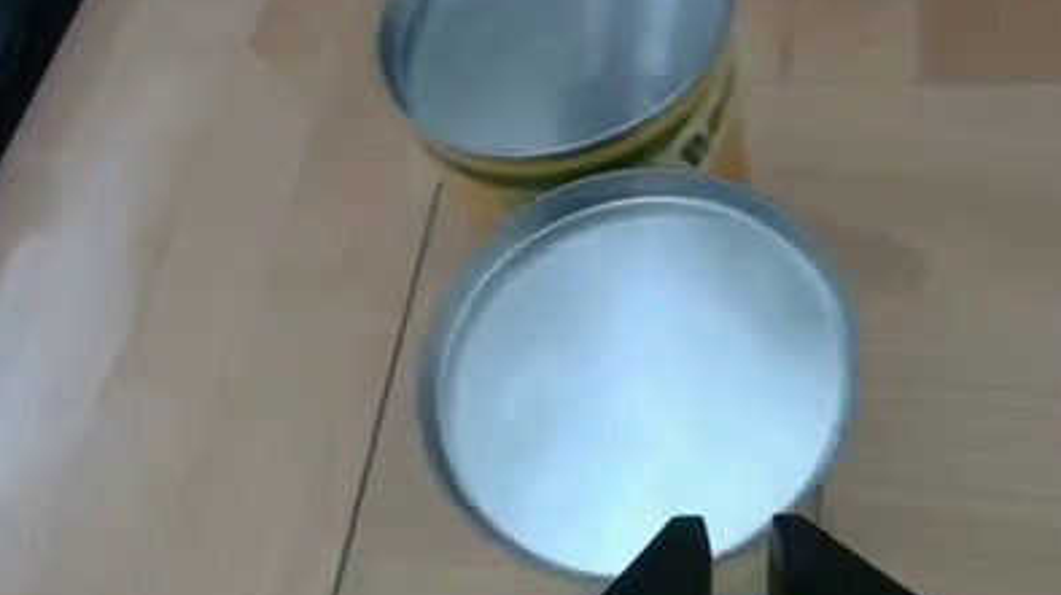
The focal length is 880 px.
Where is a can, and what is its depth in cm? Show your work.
Pixel: (634, 389)
Edge pixels: (560, 570), (720, 182)
Span in pixels = sqrt((720 - 560)**2 + (570 - 182)**2) = 420 px
Actual span ~ 6.4 cm
Depth = focal length * actual span / span in pixels = 880 * 6.4 / 420 = 13.4 cm
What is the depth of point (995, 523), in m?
0.209
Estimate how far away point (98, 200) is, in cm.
35.6
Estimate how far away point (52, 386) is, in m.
0.324
